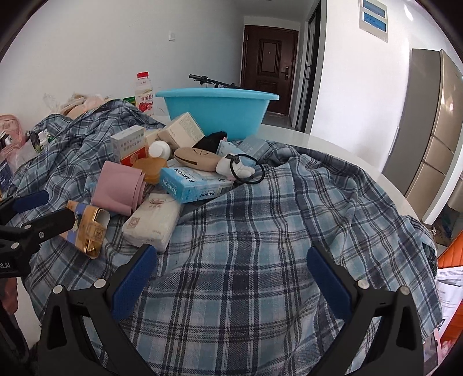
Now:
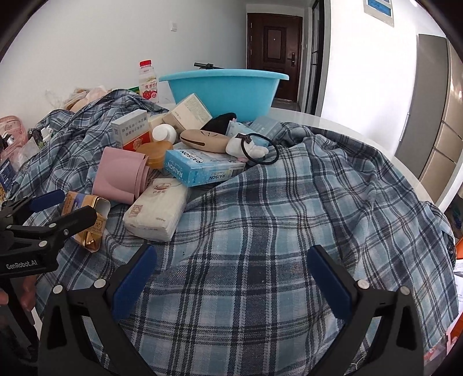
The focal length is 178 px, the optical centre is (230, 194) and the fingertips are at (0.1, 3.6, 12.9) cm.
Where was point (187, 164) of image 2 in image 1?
[181, 182]
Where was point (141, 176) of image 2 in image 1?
[139, 191]
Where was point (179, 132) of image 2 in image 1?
[173, 149]
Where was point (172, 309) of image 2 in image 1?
[166, 311]
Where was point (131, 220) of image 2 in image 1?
[130, 231]
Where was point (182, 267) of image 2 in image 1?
[176, 274]
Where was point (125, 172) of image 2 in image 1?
[124, 186]
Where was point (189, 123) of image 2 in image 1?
[183, 141]
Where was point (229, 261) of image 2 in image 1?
[217, 270]
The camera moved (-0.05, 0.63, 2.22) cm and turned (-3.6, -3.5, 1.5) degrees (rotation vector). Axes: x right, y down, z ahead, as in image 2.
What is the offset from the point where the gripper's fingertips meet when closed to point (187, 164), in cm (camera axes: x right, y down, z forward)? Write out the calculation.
In image 1: (181, 182)
Lens distortion: small
With the camera's turn undone = (181, 182) rotated by (3.6, 3.5, -1.5) degrees = (192, 172)
Disparity in y = 172 − 164 = 8 px, too small to triangulate
Estimated depth ≈ 17.3 cm
Right of the camera = (x − centre x) × depth ÷ focal length = (187 − 230) × 17.3 ÷ 178 = -4.2 cm
Down from the camera = (y − centre y) × depth ÷ focal length = (164 − 194) × 17.3 ÷ 178 = -2.9 cm
Offset = (right, down, depth) − fingertips = (-4.2, -2.9, 17.3) − (0.1, 3.6, 12.9) = (-4.3, -6.5, 4.4) cm
Would closing now pinch that exact spot? no
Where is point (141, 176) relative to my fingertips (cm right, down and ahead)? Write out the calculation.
In image 1: (139, 191)
Lens distortion: too large to triangulate
Estimated depth ≈ 17.0 cm
Right of the camera ≈ -9.3 cm
Down from the camera ≈ -1.9 cm
Offset = (right, down, depth) − fingertips = (-9.3, -1.9, 17.0) − (0.1, 3.6, 12.9) = (-9.4, -5.5, 4.1) cm
Would closing now pinch that exact spot? no
